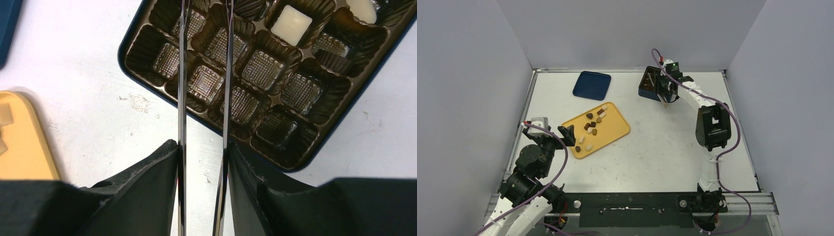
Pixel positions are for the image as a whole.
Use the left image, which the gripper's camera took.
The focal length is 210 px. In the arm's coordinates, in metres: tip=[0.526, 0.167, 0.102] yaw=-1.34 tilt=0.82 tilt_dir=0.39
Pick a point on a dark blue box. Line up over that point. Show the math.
Dark blue box: at (295, 167)
Where the gripper would land: (217, 129)
Gap right in the image ≈ 0.069 m
Gap up in the image ≈ -0.024 m
Image right, in the arm's axes = (cos(yaw), sin(yaw)) = (cos(-1.34), sin(-1.34)) = (0.229, -0.973)
Image up, in the arm's axes = (-sin(yaw), cos(yaw)) = (0.973, 0.229)
Move = gap right · image right + gap up · image up = 0.069 · (0.229, -0.973) + (-0.024) · (0.973, 0.229) = (-0.008, -0.073) m
Target = tip + move = (0.526, 0.167) + (-0.008, -0.073) = (0.518, 0.094) m
Length of the move = √((-0.008)² + (-0.073)²) = 0.073 m
Lined up before the move (within 0.02 m)? 0.073 ≥ 0.02, so no
